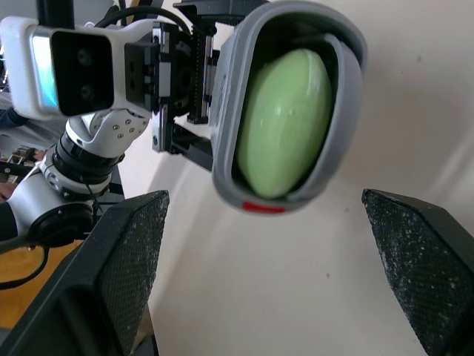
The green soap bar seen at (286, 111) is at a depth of 71 mm.
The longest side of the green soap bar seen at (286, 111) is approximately 41 mm.
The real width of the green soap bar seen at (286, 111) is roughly 23 mm.
